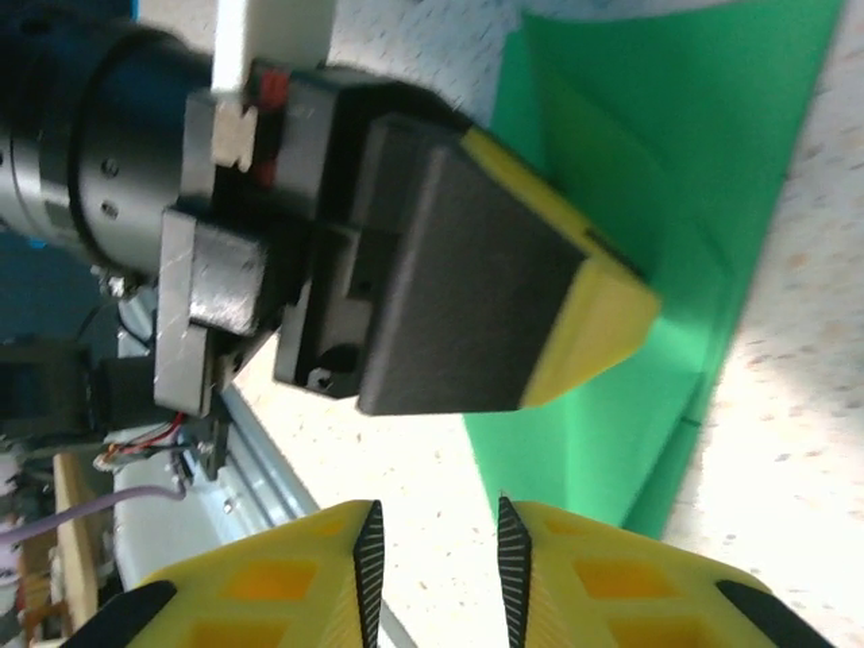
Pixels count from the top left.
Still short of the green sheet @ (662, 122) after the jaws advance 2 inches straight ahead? Yes
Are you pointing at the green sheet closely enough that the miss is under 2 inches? No
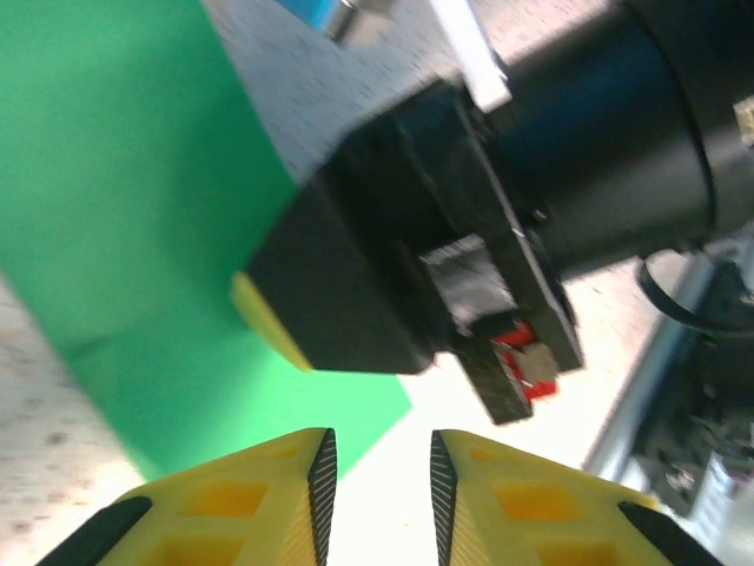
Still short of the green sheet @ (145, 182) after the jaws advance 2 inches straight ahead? Yes
